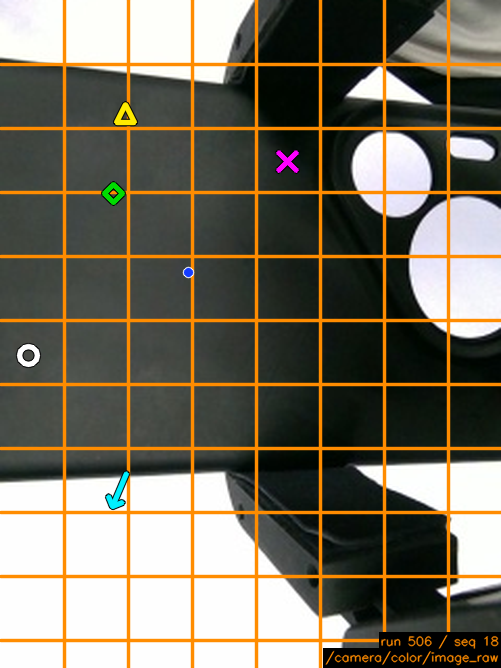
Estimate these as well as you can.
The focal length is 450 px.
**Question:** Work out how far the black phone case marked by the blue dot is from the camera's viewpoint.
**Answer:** 80 millimetres

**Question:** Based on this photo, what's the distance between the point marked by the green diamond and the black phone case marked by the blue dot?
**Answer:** 19 millimetres

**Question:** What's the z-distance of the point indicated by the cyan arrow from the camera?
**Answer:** 194 millimetres

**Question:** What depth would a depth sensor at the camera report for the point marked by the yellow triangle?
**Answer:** 79 millimetres

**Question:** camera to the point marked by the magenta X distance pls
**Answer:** 84 millimetres

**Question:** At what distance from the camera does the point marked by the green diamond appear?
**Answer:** 77 millimetres

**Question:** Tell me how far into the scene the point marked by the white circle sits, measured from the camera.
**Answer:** 74 millimetres

